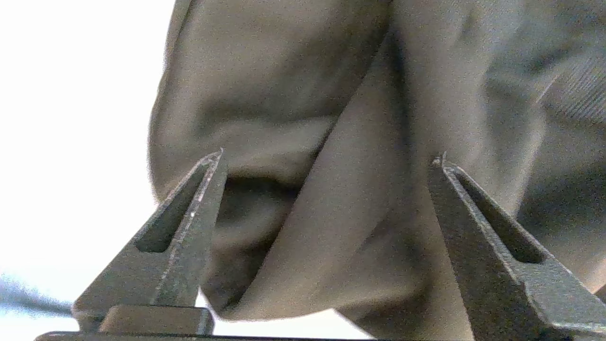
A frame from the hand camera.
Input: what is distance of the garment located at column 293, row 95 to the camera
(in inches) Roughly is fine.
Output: 7
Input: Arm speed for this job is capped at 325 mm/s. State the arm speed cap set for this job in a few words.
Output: 325 mm/s
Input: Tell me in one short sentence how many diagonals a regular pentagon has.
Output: A regular pentagon has five diagonals.
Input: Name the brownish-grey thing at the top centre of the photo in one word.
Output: fabric
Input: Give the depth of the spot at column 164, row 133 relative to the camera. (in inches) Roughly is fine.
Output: 7
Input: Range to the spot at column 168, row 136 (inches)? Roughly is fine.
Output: 7
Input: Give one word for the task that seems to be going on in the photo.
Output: handling
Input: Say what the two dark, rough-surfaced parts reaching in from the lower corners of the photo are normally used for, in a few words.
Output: gripping and holding objects
